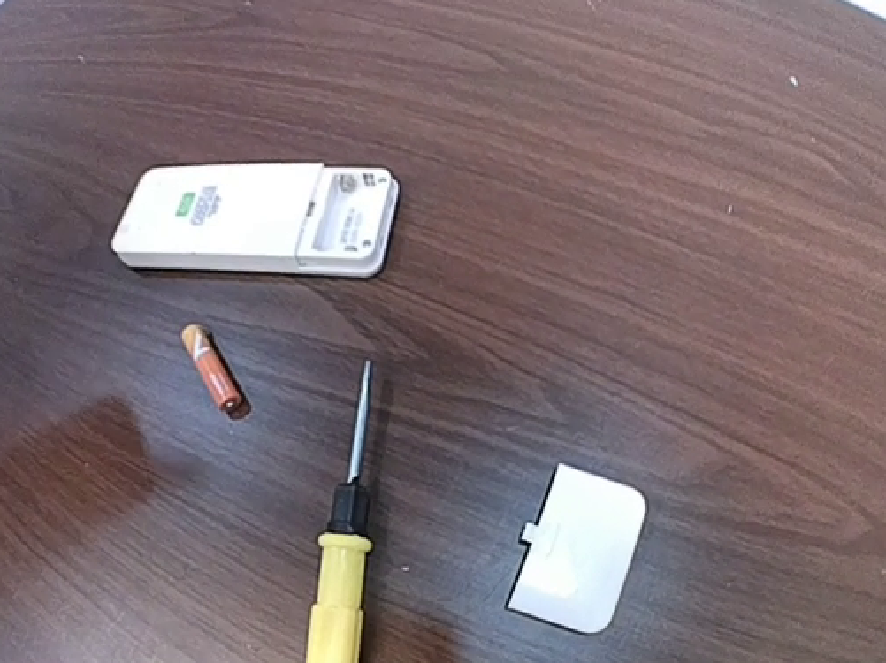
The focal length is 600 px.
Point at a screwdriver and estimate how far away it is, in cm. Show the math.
Location: (335, 614)
Endpoints: (321, 559), (365, 563)
Apparent size = √((365 − 321)² + (563 − 559)²) = 44 px
Real size ≈ 1.5 cm
Distance = focal length × real size / apparent size = 600 × 1.5 / 44 = 20.5 cm
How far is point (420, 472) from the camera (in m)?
0.23
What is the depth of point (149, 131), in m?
0.32
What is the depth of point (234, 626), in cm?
21.0
